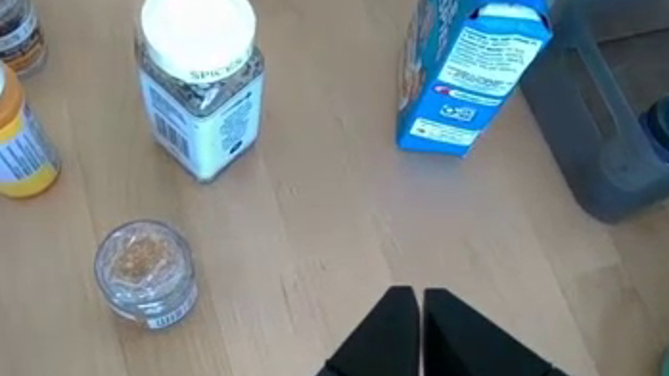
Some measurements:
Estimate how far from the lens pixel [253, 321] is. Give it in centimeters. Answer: 31 centimeters
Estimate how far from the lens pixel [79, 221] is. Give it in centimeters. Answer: 32 centimeters
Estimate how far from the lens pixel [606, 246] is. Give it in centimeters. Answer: 37 centimeters
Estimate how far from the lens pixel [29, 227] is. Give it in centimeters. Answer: 32 centimeters
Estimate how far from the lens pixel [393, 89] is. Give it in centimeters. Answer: 38 centimeters
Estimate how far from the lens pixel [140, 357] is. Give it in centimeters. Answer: 30 centimeters
